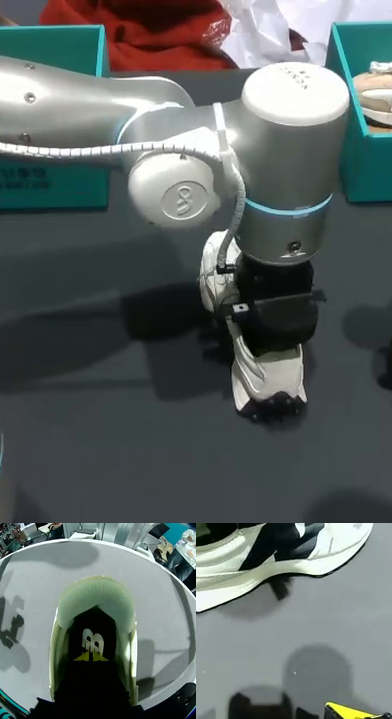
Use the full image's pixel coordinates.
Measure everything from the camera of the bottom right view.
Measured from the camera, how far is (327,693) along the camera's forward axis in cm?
20.3

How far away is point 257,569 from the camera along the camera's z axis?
21.1cm

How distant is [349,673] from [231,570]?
16.1cm

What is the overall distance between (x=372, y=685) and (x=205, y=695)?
0.184m

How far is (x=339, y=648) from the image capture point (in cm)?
22.0

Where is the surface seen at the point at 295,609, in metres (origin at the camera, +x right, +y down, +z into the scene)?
(0.002, -0.014, 0.233)

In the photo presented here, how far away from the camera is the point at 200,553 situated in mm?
155

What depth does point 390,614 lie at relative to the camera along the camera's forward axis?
0.239 metres

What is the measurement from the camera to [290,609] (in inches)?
9.17

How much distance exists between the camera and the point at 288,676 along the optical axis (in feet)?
0.678

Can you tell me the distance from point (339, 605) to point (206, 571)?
15.2 cm

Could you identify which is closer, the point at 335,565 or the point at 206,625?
the point at 206,625

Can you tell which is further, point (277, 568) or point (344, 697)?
point (277, 568)

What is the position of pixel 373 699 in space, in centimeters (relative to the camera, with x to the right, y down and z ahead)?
(9.2, 8.3, 20.3)

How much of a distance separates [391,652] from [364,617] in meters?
0.053

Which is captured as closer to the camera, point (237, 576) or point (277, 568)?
point (237, 576)

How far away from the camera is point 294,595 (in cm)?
24.0

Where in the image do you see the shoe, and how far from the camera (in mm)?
(260, 542), 172 mm
